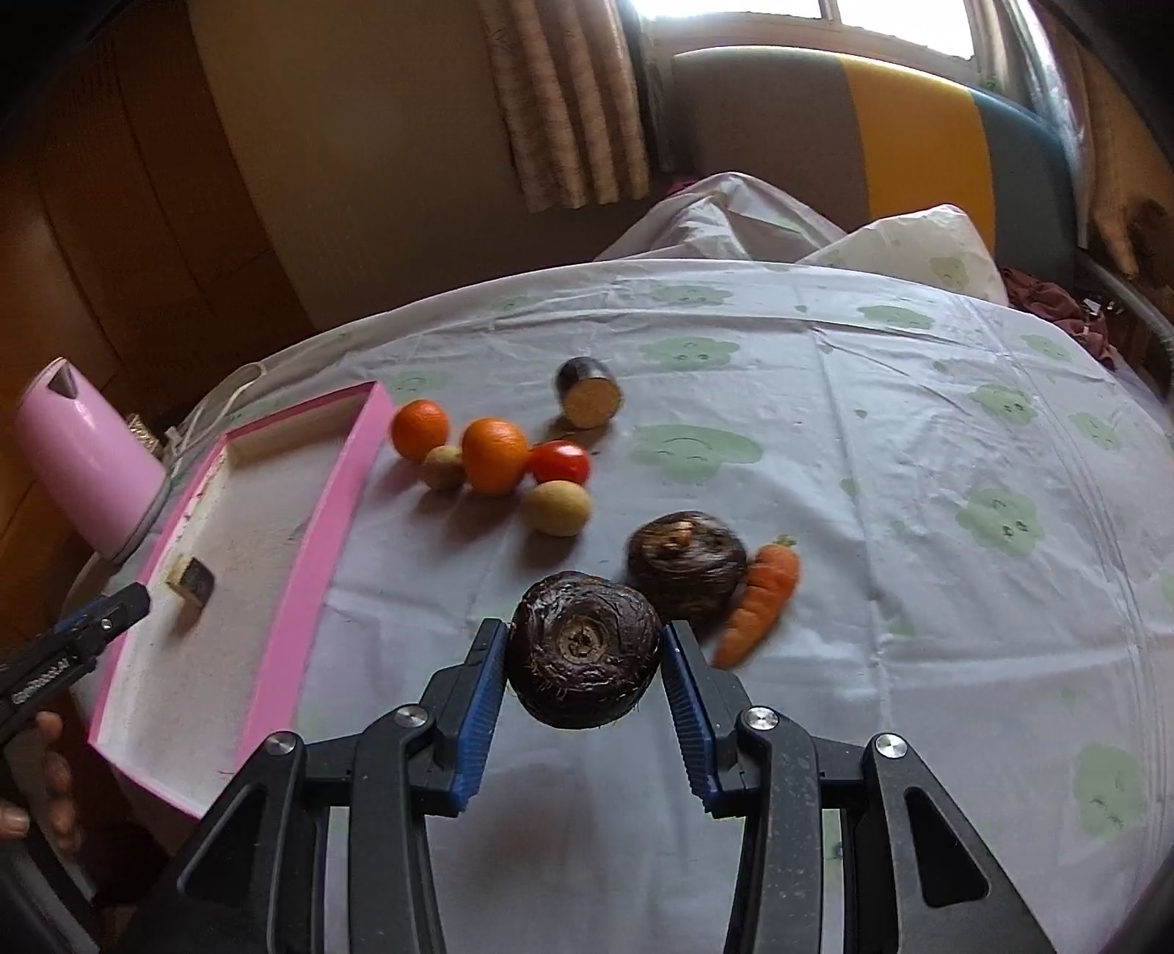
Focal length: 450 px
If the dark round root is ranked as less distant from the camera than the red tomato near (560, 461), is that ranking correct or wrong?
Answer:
correct
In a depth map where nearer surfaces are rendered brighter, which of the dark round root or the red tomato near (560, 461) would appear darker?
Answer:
the red tomato
